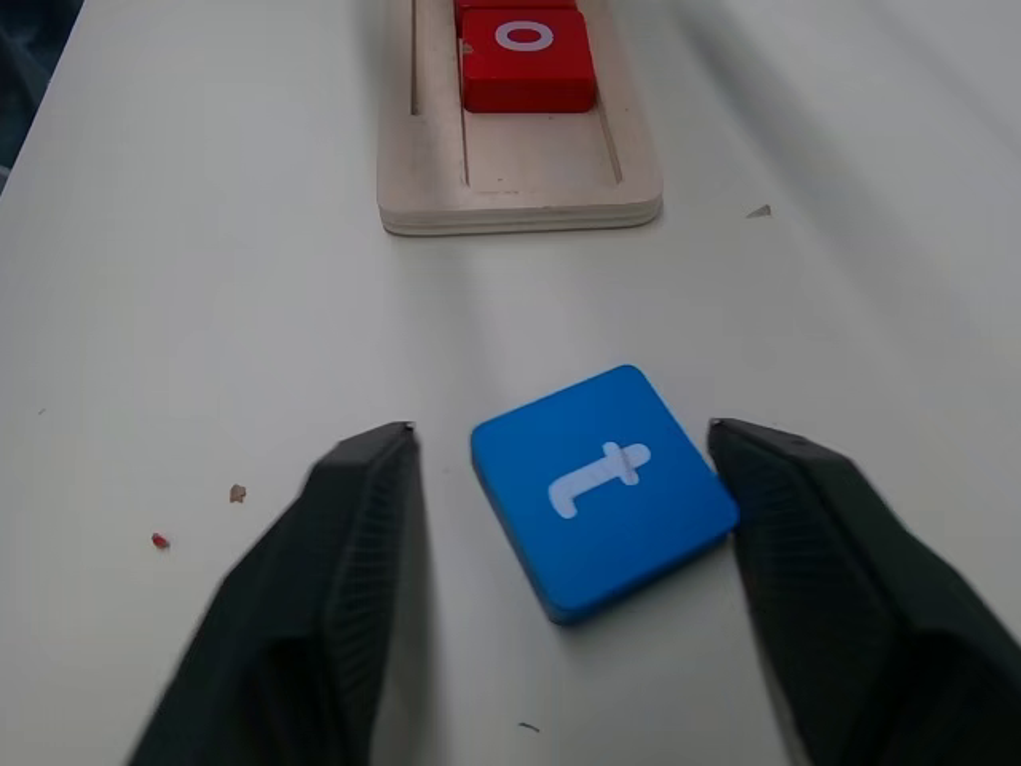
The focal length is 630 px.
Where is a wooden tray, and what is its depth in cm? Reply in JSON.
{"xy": [458, 171], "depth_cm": 13.1}
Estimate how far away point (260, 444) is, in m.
0.11
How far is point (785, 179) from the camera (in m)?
0.14
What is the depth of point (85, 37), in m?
0.16
